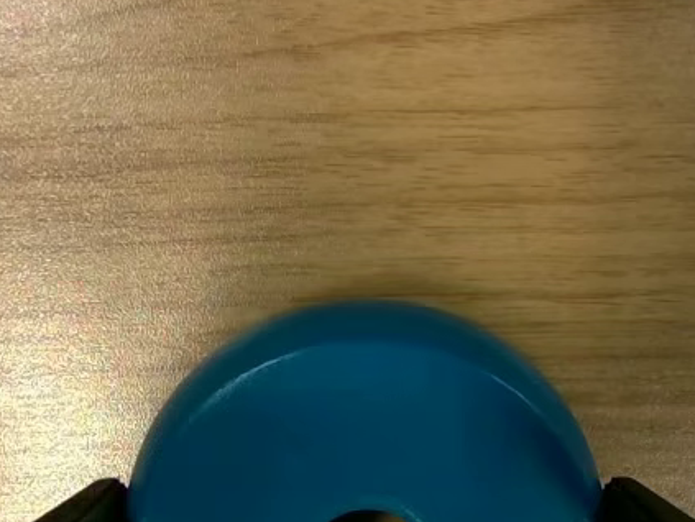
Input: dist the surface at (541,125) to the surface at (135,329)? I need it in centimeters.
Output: Approximately 6.9 cm.
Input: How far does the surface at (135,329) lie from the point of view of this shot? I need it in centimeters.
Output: Approximately 9.9 cm.
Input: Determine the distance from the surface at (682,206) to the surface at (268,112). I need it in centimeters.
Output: Approximately 6.4 cm.
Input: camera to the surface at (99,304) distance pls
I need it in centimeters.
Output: Approximately 9.8 cm.
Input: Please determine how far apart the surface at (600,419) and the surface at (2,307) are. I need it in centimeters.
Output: Approximately 9.5 cm.
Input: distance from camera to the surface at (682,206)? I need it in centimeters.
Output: Approximately 9.6 cm.
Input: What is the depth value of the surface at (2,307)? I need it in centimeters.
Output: Approximately 9.9 cm.
